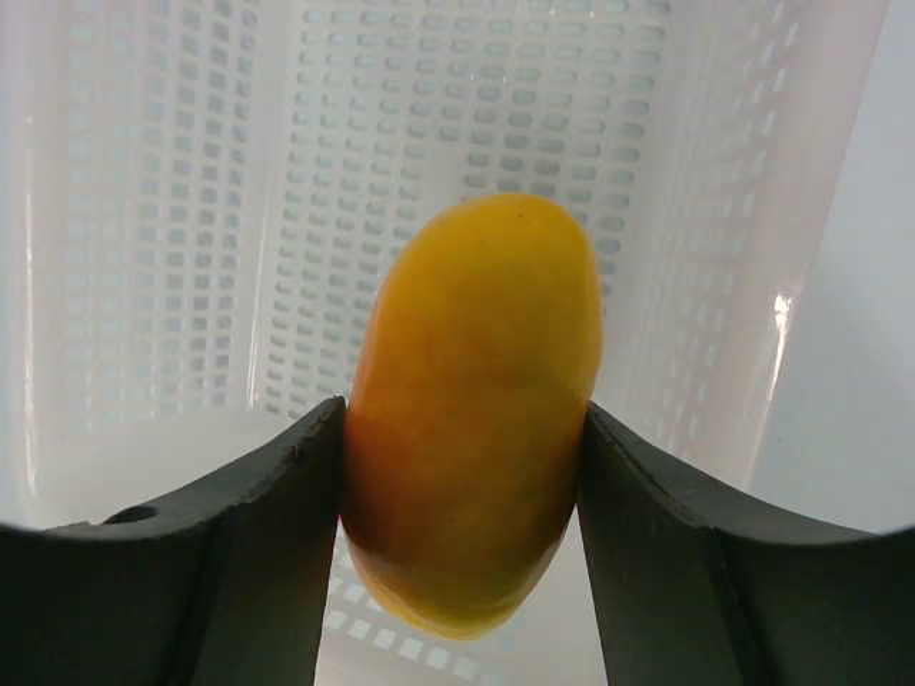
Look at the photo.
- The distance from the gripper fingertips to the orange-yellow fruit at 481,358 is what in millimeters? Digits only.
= 36
